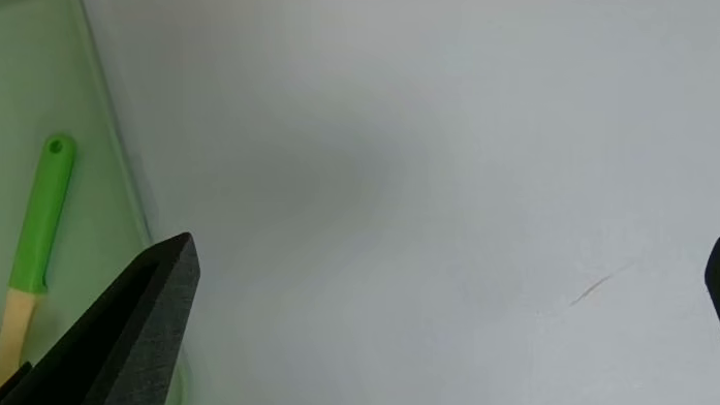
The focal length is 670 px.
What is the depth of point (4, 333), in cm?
32.4
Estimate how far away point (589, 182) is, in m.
0.320
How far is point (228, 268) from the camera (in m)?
0.330
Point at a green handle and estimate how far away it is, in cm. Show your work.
Location: (58, 148)
Endpoints: (25, 291), (61, 134)
Apparent size = sqrt((61 - 25)^2 + (291 - 134)^2) = 161 px
Real size ≈ 7.7 cm
Distance = focal length * real size / apparent size = 670 * 7.7 / 161 = 32.0 cm
